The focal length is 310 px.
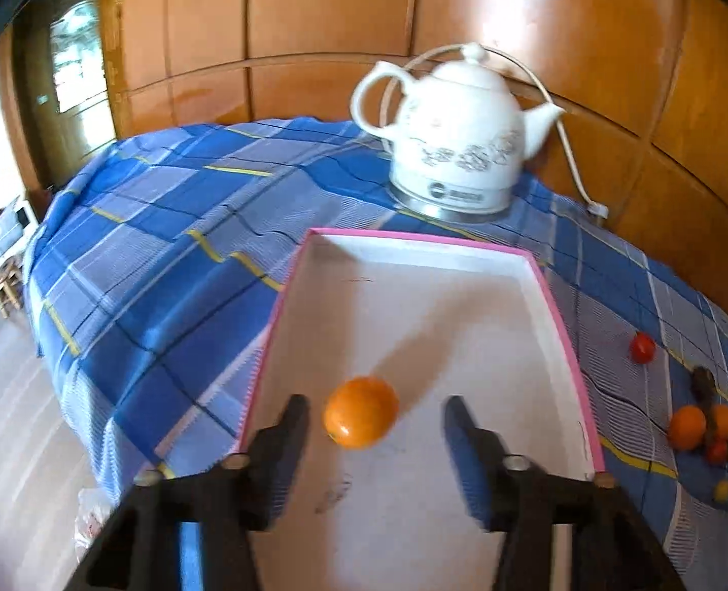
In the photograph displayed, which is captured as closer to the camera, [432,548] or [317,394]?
[432,548]

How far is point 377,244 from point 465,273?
79 mm

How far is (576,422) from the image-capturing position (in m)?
0.144

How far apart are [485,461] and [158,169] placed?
640 mm

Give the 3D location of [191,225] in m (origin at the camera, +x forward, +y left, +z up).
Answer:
(0.311, 0.197, 0.083)

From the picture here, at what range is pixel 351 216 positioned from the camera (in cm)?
31.7

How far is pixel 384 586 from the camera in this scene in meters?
0.099

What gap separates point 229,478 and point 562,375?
19.6cm

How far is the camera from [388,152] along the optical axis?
431 millimetres

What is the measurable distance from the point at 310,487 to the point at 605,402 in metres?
0.213

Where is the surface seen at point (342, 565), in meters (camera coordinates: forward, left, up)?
(0.108, 0.012, -0.128)

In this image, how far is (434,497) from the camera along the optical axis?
134 millimetres

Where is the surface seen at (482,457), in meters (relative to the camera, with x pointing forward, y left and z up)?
(0.074, -0.033, -0.045)

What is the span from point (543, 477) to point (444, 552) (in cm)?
9.4

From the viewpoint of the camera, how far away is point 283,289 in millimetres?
196

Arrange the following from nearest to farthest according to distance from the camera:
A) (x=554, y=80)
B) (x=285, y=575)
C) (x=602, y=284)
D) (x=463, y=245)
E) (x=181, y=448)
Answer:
1. (x=285, y=575)
2. (x=181, y=448)
3. (x=463, y=245)
4. (x=602, y=284)
5. (x=554, y=80)

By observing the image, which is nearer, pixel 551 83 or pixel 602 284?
pixel 602 284

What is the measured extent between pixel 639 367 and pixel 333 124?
60.5 centimetres

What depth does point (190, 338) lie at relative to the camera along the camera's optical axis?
0.603ft

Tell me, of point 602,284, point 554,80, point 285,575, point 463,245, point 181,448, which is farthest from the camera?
point 554,80

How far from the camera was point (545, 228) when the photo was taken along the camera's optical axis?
33.0 cm

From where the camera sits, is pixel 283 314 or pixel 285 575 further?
pixel 283 314

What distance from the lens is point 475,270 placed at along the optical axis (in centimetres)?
25.6
